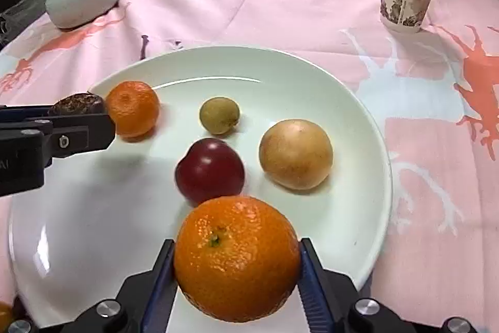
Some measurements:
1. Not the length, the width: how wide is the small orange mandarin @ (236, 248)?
About 1.7 in, judging by the image.
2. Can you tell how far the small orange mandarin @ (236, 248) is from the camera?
About 3.8 in from the camera.
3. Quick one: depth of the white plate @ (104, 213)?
Approximately 8.2 in.
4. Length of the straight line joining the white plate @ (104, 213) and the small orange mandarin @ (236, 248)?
Looks like 5.7 in.
